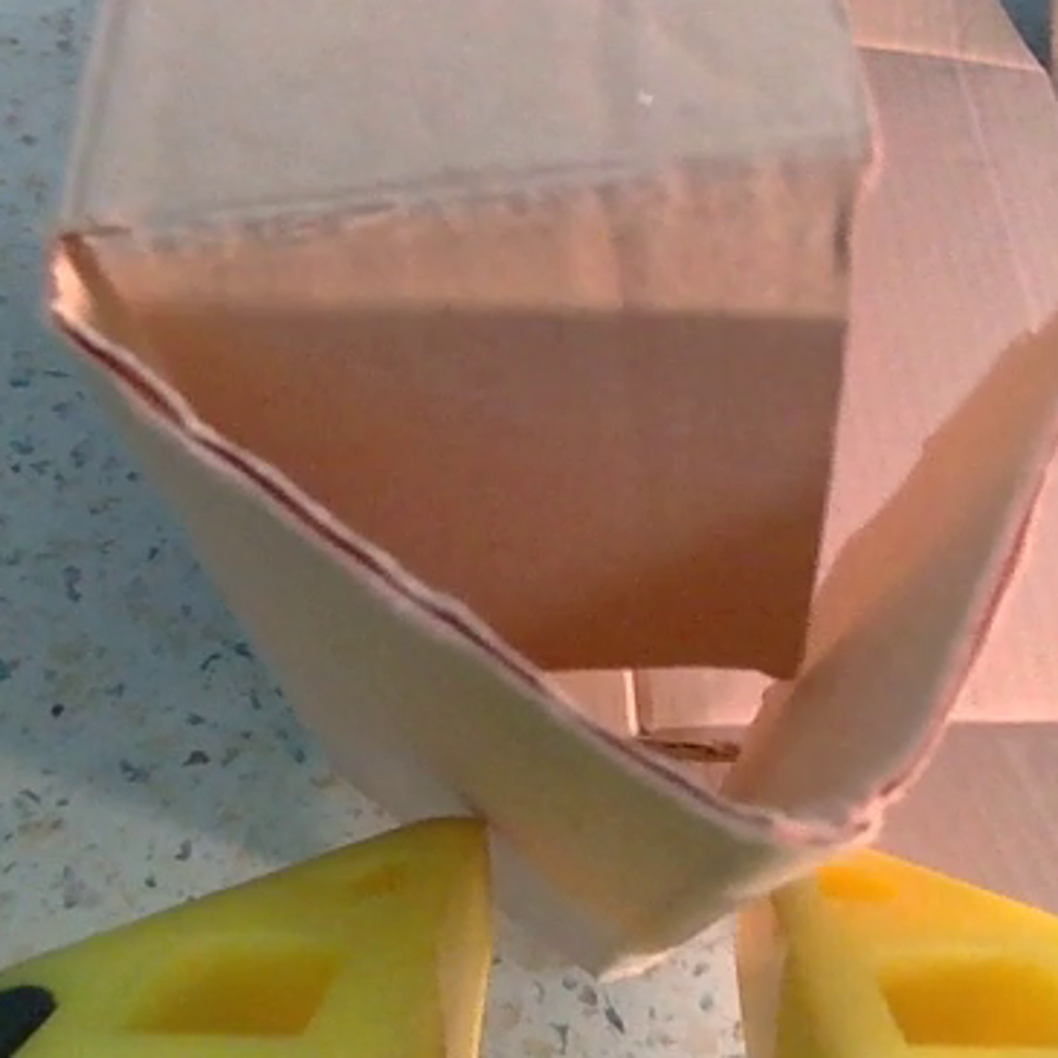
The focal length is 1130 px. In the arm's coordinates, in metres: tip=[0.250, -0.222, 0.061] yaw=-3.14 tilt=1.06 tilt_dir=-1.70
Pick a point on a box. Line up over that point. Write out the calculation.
Box: pixel (482, 126)
Spot straight below the gripper: (516, 977)
Gap right in the image ~ -0.020 m
Gap up in the image ~ 0.022 m
Image right, in the arm's axes = (cos(yaw), sin(yaw)) = (cos(-3.14), sin(-3.14)) = (-1.000, -0.002)
Image up, in the arm's axes = (-sin(yaw), cos(yaw)) = (0.002, -1.000)
Move = gap right * image right + gap up * image up = -0.020 * (-1.000, -0.002) + 0.022 * (0.002, -1.000) = (0.020, -0.022) m
Goal = tip + move = (0.250, -0.222) + (0.020, -0.022) = (0.270, -0.244) m
Length of the move = sqrt(0.020**2 + (-0.022)**2) = 0.030 m
Lined up to begin with (within 0.02 m)? 0.030 >= 0.02, so no
